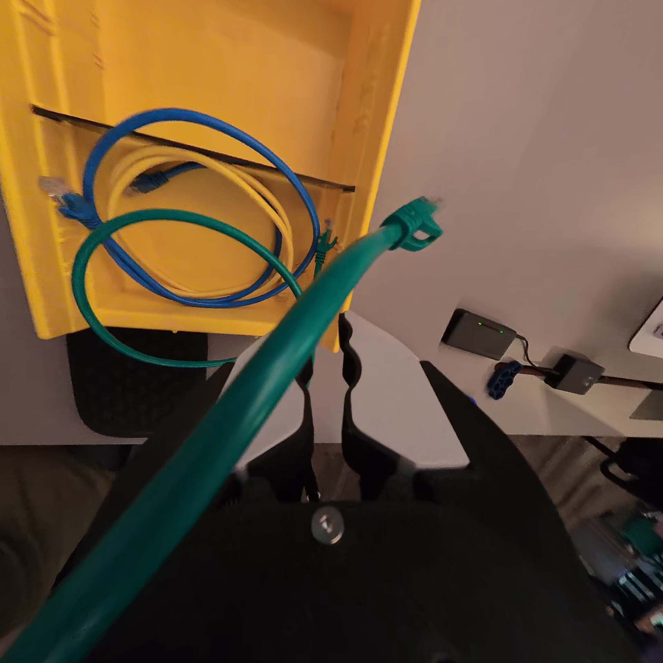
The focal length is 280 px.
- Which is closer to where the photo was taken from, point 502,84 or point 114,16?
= point 114,16
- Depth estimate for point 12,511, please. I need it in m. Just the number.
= 0.366
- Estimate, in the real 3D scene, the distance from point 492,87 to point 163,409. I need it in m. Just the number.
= 0.499
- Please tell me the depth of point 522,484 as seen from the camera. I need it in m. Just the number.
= 0.060
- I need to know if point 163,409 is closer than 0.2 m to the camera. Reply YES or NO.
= NO
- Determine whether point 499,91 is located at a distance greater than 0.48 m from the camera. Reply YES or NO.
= NO
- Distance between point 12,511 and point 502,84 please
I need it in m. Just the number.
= 0.776
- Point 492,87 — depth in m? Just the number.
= 0.284
